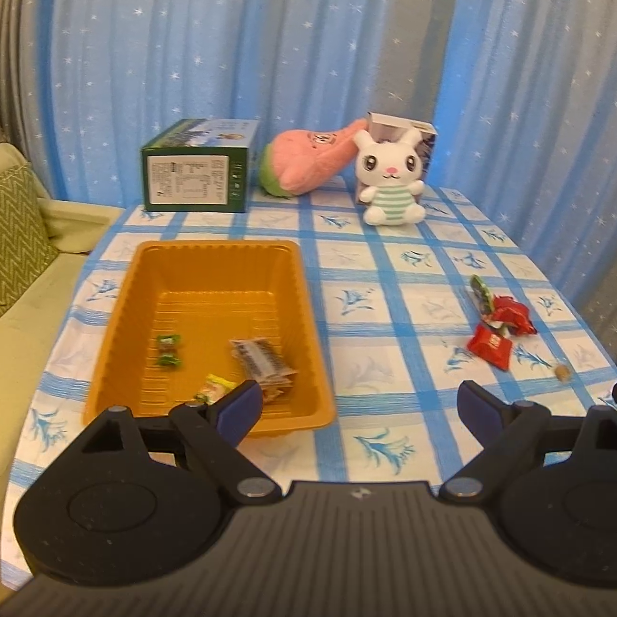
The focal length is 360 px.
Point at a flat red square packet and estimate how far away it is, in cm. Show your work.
Position in the image: (489, 348)
Edge pixels: (485, 361), (500, 334)
Size in pixels = sqrt((500 - 485)**2 + (361 - 334)**2) = 31 px
Actual size ~ 4.0 cm
Distance from the camera = focal length * actual size / size in pixels = 360 * 4.0 / 31 = 46.5 cm
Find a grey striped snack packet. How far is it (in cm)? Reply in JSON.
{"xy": [259, 355], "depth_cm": 34.7}
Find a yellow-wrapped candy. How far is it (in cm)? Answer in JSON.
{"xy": [212, 388], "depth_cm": 32.6}
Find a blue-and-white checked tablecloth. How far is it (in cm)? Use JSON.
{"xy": [383, 326], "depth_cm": 46.5}
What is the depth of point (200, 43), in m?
0.68
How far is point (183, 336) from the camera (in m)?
0.38
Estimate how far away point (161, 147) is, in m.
0.51
